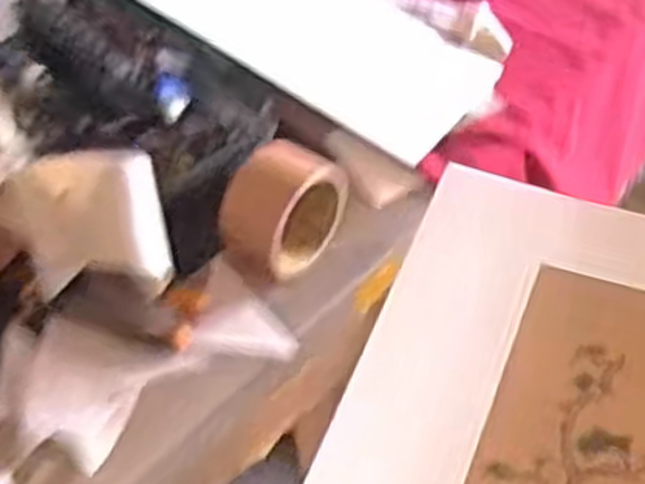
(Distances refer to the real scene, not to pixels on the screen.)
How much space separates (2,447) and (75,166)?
18.9 centimetres

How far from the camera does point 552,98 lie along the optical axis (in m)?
0.908

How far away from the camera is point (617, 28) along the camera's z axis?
37.20 inches

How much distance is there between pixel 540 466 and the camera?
0.535 meters

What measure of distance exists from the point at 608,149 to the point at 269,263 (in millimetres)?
449

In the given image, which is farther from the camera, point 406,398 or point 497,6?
point 497,6

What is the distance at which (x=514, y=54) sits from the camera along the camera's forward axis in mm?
929

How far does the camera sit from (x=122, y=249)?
72.2 cm

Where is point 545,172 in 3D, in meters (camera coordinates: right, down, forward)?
(0.197, -0.061, 0.884)

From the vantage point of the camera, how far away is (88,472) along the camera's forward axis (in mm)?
700

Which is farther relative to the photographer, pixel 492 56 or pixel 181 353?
pixel 492 56

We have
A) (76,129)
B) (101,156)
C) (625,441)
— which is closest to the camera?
(625,441)

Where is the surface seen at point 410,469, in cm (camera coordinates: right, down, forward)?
(4.7, 11.9, 54.2)

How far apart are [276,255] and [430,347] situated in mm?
207

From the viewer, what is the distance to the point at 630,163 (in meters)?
1.132

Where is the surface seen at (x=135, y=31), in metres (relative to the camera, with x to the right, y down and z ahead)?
(-0.157, -0.179, 0.888)

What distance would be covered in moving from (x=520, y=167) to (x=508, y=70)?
10.5 centimetres

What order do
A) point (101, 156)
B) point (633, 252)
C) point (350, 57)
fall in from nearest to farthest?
point (633, 252), point (101, 156), point (350, 57)

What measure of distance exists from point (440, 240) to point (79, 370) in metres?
0.286

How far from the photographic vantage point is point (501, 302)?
586 mm

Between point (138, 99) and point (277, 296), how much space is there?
0.636 feet

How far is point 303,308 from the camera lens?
77.6cm

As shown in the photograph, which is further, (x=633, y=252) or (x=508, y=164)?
(x=508, y=164)
